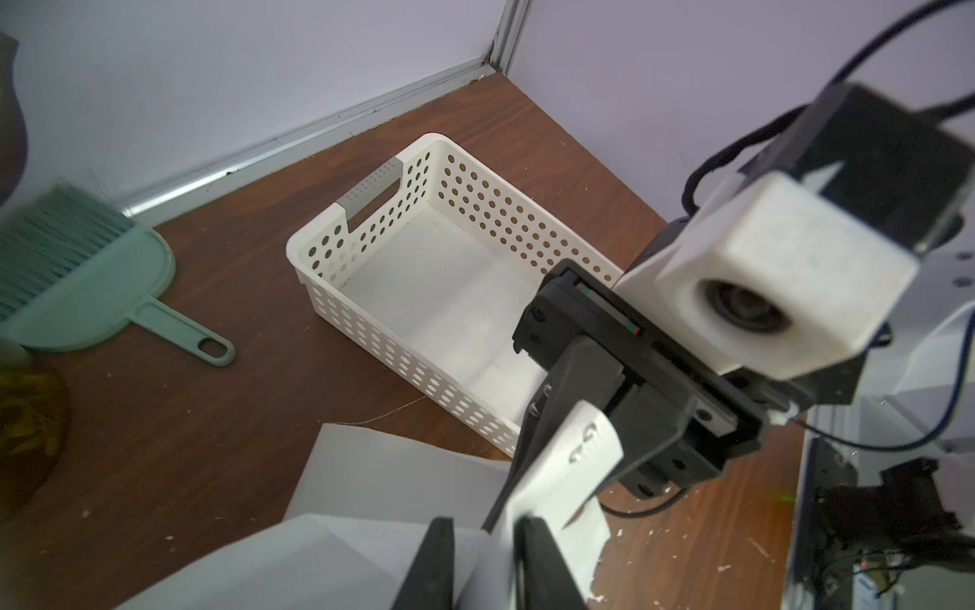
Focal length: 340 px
1. Lateral shift needed to align the end effector with the strap near (x=575, y=448), in mm? Leave out the unit. Use signs: + is right.
24
2. Vertically, in the gripper's view, how far is the strap near (x=575, y=448) from the jaws' center line, in mm? Leave out the unit. Count up as positive.
18
3. Distance from the jaw tips to the strap near (x=575, y=448) along the approach axis, in mm? Leave out the unit.
9
